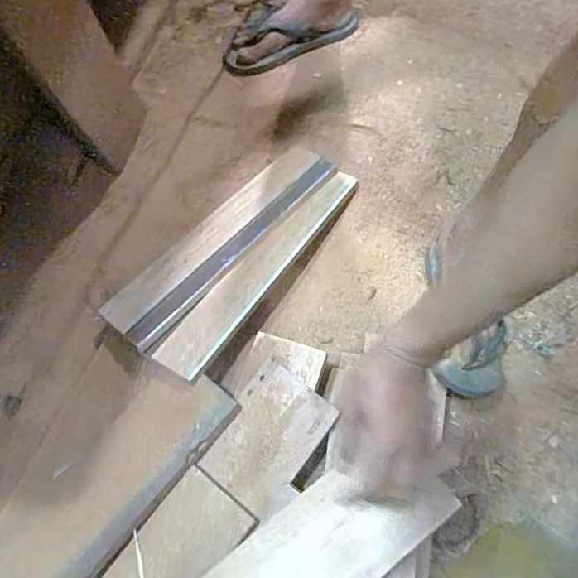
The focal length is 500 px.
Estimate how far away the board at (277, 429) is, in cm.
64.8
